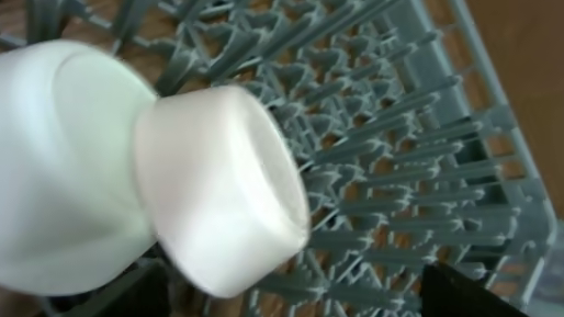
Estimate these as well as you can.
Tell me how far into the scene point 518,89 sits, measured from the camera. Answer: Looks like 50.5cm.
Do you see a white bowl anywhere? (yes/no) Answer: Yes.
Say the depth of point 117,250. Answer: Maybe 15.7cm.
